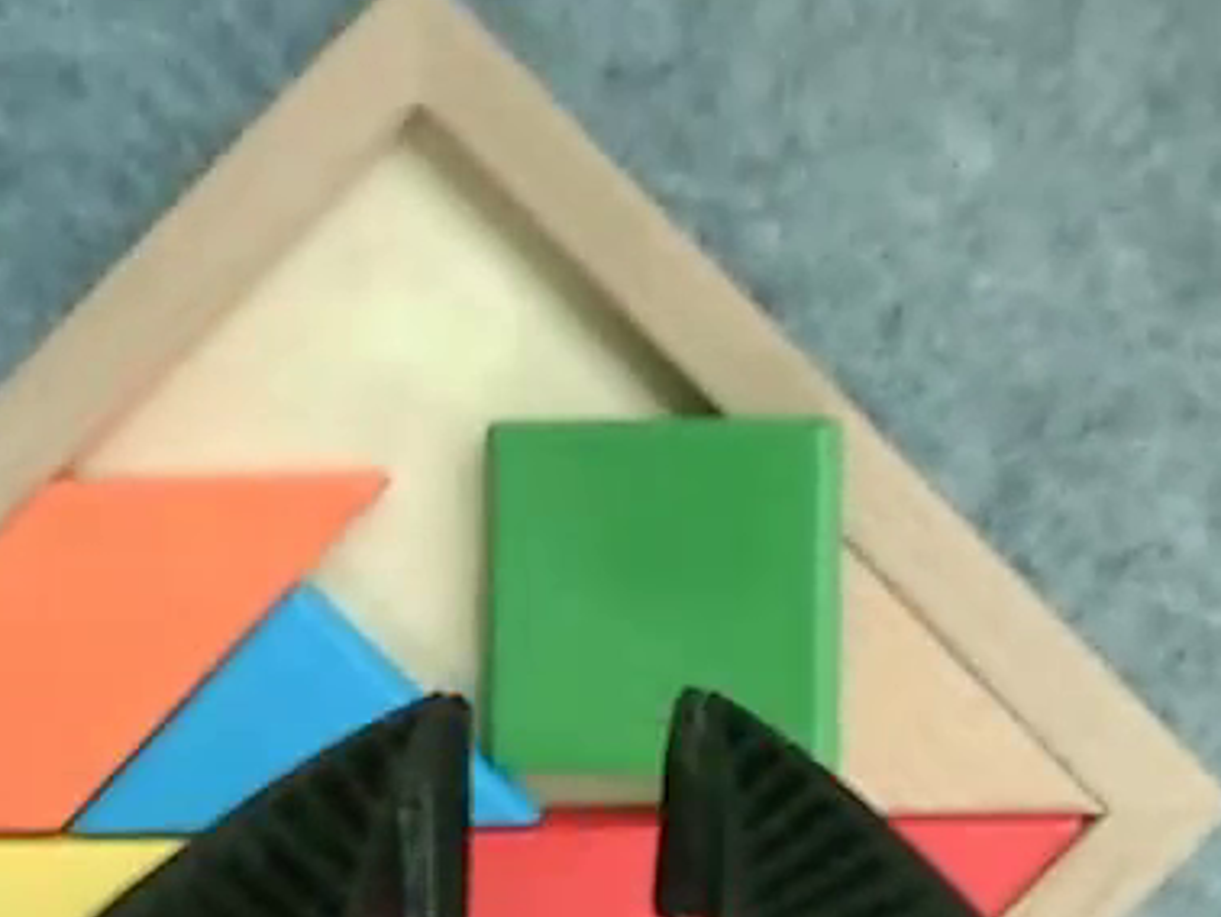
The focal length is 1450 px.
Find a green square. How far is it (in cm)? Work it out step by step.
Pixel: (667, 553)
Opposite edges: (492, 610), (834, 610)
Size in pixels = 834 - 492 = 342 px
Physical size: about 3.4 cm
Distance from the camera = focal length * physical size / size in pixels = 1450 * 3.4 / 342 = 14.4 cm
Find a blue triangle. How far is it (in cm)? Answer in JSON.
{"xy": [302, 682], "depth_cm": 14.9}
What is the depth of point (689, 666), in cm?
14.5
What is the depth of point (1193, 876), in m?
0.161
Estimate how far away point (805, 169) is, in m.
0.156
